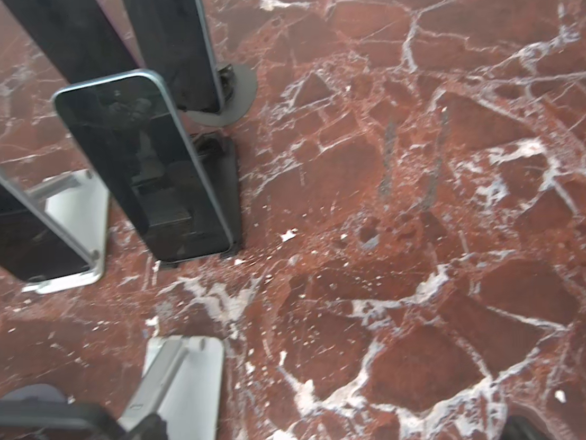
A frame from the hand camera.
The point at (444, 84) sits 35.9 cm from the camera.
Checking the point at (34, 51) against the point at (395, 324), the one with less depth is the point at (395, 324).
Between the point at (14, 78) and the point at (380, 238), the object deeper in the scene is the point at (14, 78).
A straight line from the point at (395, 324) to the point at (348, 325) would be 3.9 cm long.
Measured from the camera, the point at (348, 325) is 29.2 cm away.
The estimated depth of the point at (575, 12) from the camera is 35.8 cm.
